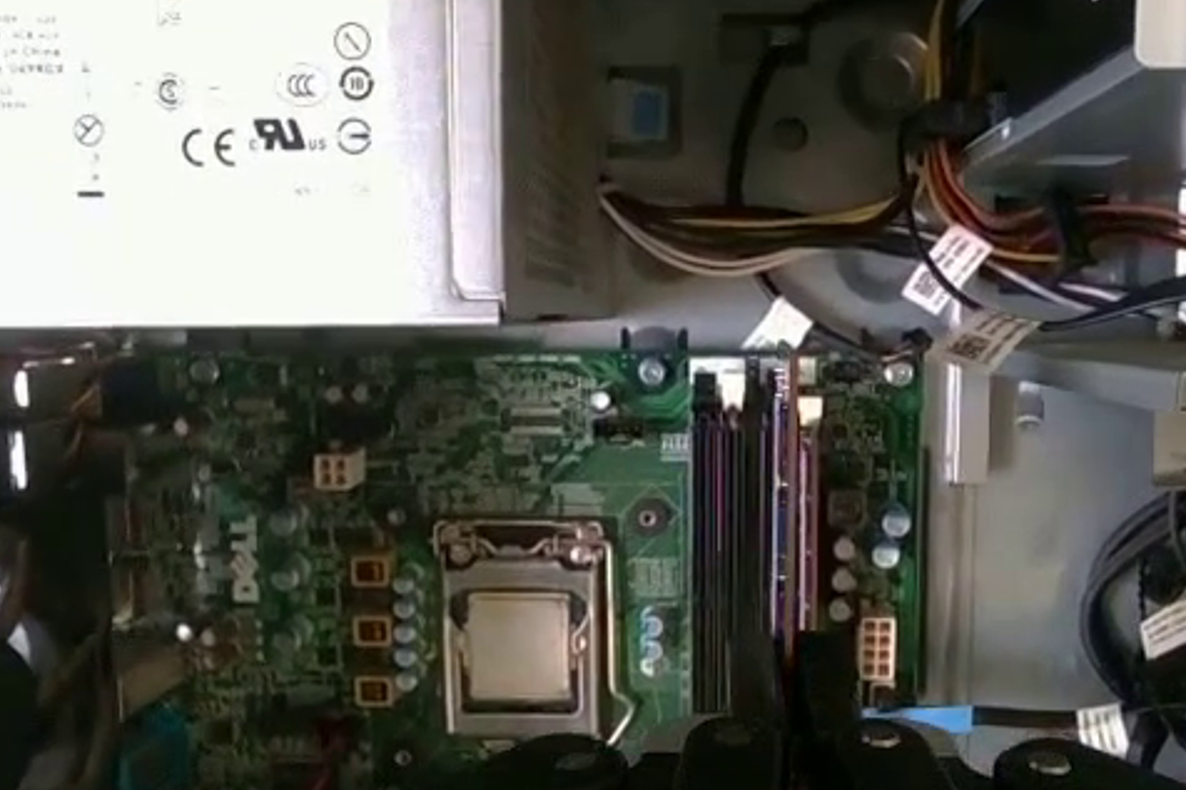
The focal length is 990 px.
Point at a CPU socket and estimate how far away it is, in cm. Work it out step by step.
Pixel: (524, 579)
Opposite edges: (444, 629), (609, 629)
Apparent size = 609 - 444 = 165 px
True size ~ 4.9 cm
Depth = focal length * true size / apparent size = 990 * 4.9 / 165 = 29.4 cm
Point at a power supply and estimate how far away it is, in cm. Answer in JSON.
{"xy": [252, 66], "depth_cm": 14.2}
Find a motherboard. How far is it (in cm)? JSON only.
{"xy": [419, 559], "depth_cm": 29.4}
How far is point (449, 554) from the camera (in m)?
0.292
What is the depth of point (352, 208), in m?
0.144
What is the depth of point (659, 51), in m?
0.290
